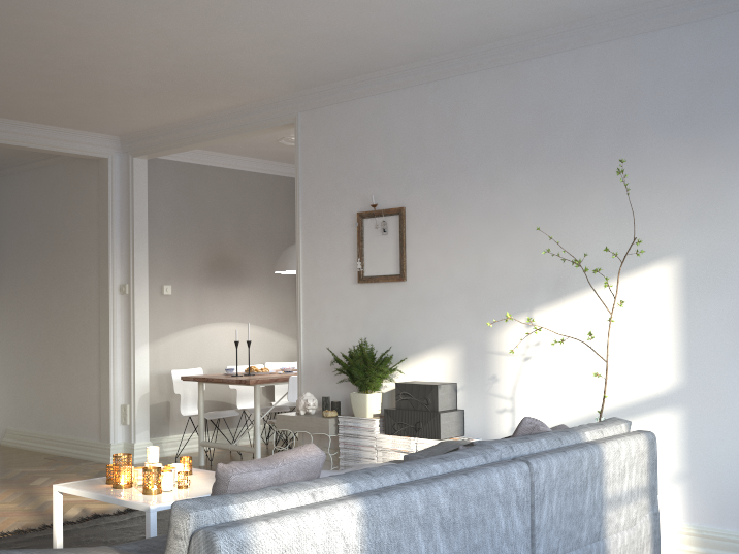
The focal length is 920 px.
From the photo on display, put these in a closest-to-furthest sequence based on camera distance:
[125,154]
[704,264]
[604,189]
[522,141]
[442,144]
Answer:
[704,264]
[604,189]
[522,141]
[442,144]
[125,154]

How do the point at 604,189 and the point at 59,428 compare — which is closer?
the point at 604,189

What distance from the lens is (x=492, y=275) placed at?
212 inches

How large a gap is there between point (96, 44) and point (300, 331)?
236 cm

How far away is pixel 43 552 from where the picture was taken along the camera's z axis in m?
2.80

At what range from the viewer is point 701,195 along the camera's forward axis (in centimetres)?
463

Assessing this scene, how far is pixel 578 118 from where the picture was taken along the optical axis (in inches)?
200

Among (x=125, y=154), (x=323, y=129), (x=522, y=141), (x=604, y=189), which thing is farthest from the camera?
(x=125, y=154)

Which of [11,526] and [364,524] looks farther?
[11,526]

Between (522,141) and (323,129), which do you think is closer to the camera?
(522,141)

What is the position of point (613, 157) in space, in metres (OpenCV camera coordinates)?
(1.29, -0.63, 4.93)

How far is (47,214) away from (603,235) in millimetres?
5481

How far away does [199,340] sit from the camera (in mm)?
8435

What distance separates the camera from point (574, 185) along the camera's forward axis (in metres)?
5.07

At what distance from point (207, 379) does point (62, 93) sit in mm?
2472

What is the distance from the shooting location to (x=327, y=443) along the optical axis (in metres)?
6.21

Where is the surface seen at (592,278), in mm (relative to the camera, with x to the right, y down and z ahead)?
(1197, 7, 4987)

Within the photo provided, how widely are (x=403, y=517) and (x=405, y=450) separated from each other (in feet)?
8.87

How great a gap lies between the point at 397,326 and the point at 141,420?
2.98 meters

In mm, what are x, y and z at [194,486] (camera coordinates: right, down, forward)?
(-750, 899, 3874)

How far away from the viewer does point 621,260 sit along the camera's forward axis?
4886 millimetres

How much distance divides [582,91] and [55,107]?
12.5ft

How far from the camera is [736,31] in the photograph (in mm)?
4543
